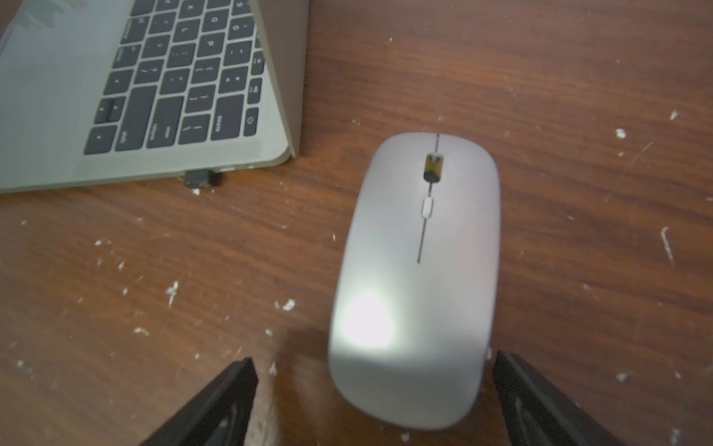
From the viewpoint of this shot, is the wireless mouse receiver near (201, 177) under 300 millimeters away? -> yes
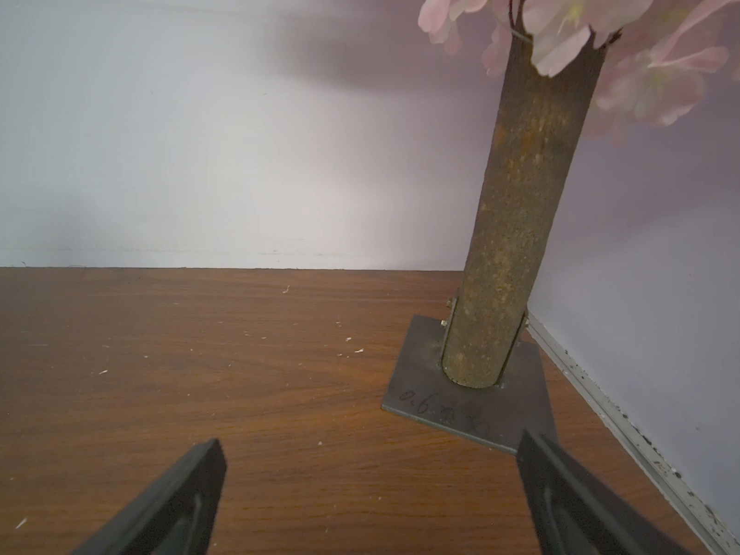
From the viewpoint of this shot, is the dark square steel plate near (455, 403) under 500 millimeters away? -> yes
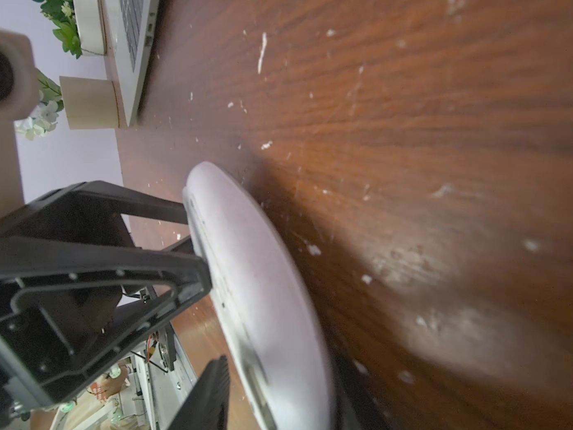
From the viewpoint of this shot, is pixel (312, 105) under 200 millimeters away? -> yes
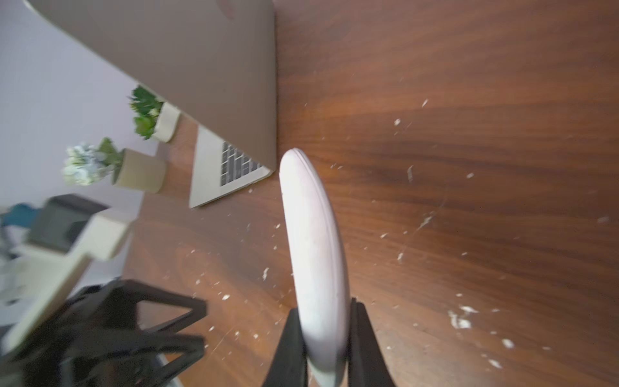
From the viewpoint of this shot, is pixel (375, 318) under 300 millimeters away? -> yes
